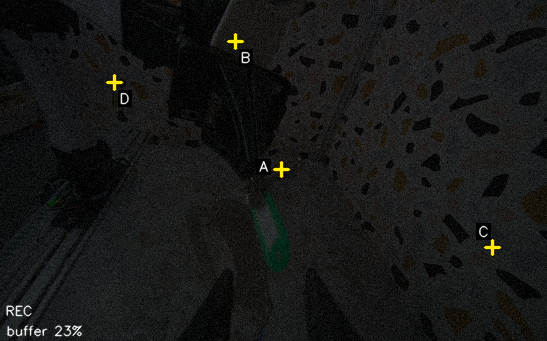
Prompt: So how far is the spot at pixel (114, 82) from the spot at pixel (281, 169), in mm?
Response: 802

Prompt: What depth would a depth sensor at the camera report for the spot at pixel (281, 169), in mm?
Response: 101

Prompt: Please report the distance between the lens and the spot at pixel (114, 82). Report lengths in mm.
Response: 643

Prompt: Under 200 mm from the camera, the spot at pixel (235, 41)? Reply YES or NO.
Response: YES.

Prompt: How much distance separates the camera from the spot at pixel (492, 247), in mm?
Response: 352

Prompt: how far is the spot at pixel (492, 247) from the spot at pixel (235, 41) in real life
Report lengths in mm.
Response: 533

